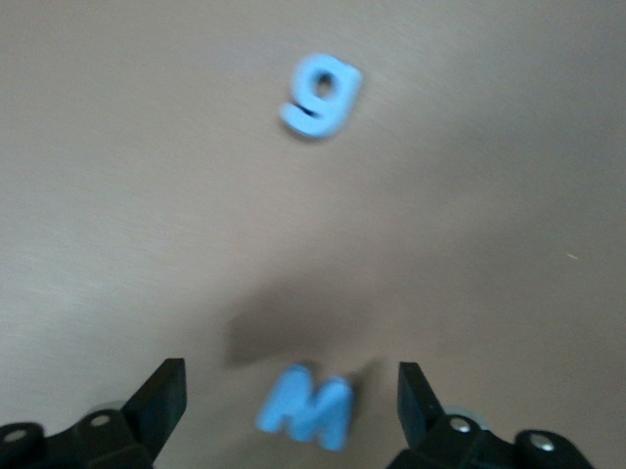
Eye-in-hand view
| lens-to-spot at [549, 275] distance | 17.1 cm |
| distance camera to the spot at [104, 127] | 15.7 cm |
| the spot at [67, 263] depth | 16.2 cm |
